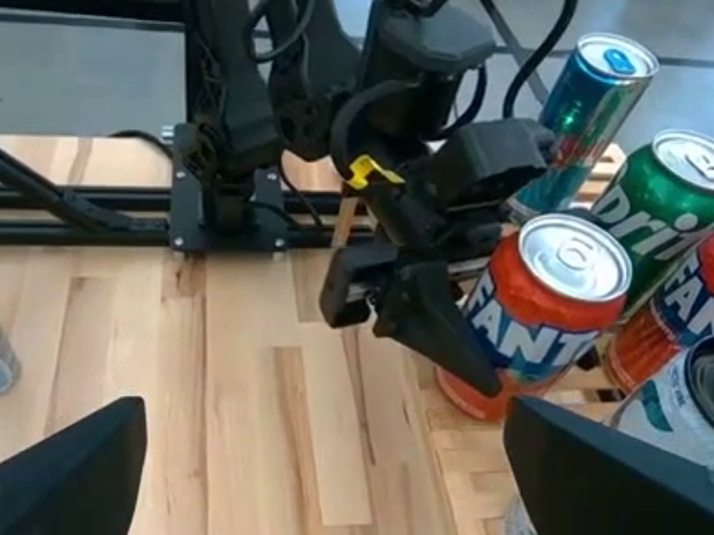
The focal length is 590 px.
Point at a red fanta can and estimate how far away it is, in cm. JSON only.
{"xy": [546, 300], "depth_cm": 27.3}
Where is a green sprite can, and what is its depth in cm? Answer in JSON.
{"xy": [669, 201], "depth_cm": 33.2}
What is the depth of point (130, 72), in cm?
218.0
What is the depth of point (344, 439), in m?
0.527
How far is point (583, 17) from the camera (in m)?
2.896
